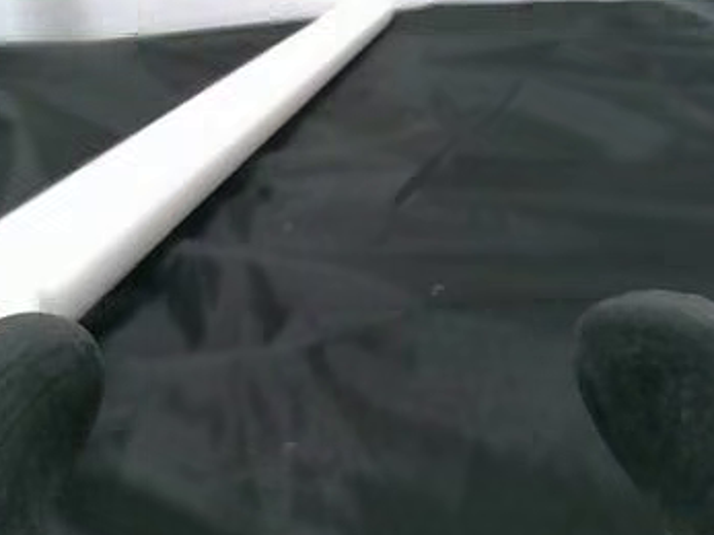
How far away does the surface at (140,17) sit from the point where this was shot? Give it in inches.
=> 20.5 inches
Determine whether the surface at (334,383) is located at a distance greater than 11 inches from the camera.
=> No
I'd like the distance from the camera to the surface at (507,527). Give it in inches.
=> 7.1 inches
